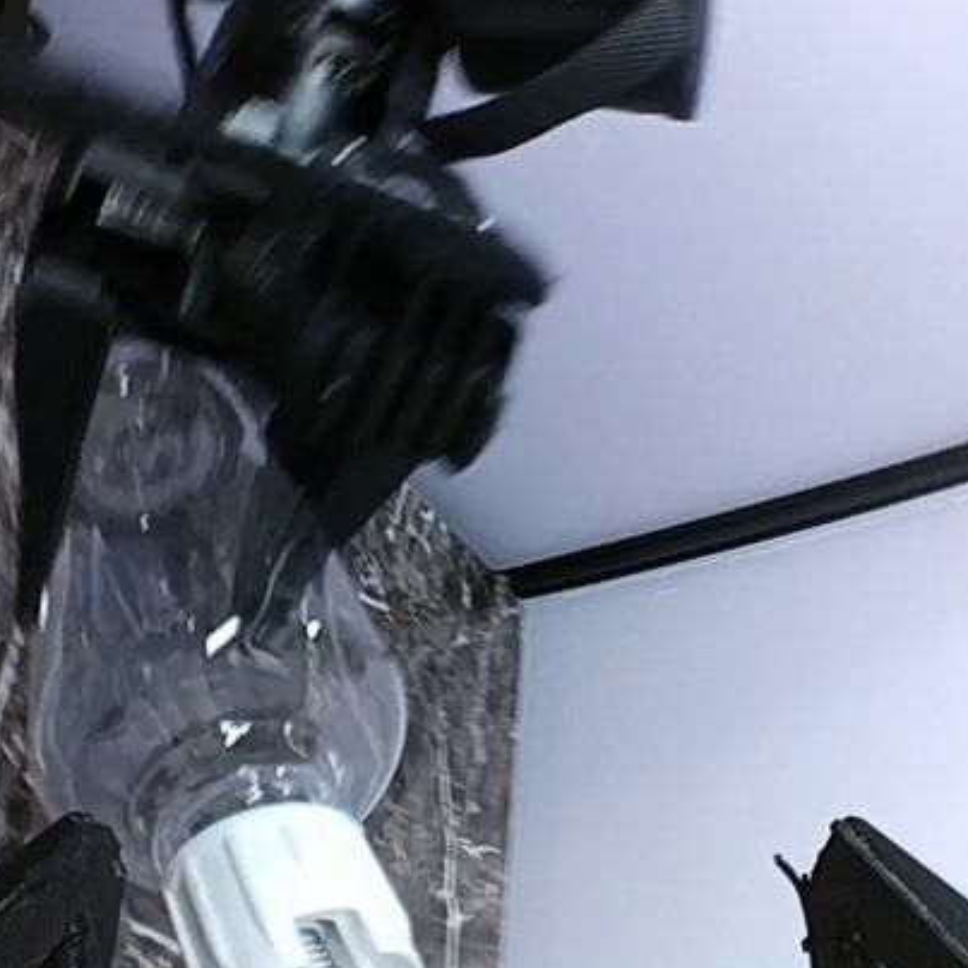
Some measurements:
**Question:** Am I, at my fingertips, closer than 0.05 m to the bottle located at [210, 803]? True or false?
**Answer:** true

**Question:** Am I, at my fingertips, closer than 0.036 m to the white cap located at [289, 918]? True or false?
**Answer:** true

